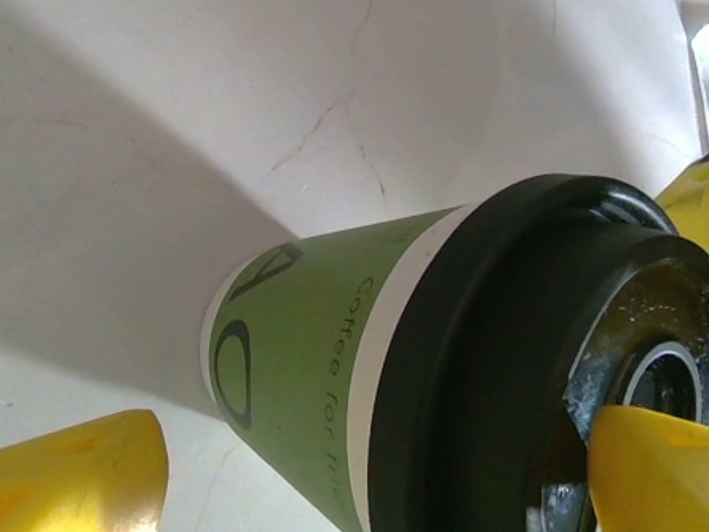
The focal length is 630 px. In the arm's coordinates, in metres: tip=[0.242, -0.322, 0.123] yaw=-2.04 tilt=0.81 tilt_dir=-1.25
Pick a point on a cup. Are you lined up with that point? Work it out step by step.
Cup: pixel (331, 369)
Going straight down, the gripper lands at: (373, 441)
Gap right in the image ~ 0.005 m (measured parallel to the ground, though from here the point appears left of the landing spot)
Gap up in the image ~ 0.008 m
Image right, in the arm's axes = (cos(yaw), sin(yaw)) = (cos(-2.04), sin(-2.04)) = (-0.452, -0.892)
Image up, in the arm's axes = (-sin(yaw), cos(yaw)) = (0.892, -0.452)
Move = gap right * image right + gap up * image up = 0.005 * (-0.452, -0.892) + 0.008 * (0.892, -0.452) = (0.005, -0.008) m
New position = tip + move = (0.242, -0.322) + (0.005, -0.008) = (0.247, -0.330) m
Distance to move = sqrt(0.005**2 + (-0.008)**2) = 0.009 m
Lined up (within 0.02 m)? 0.009 < 0.02, so yes
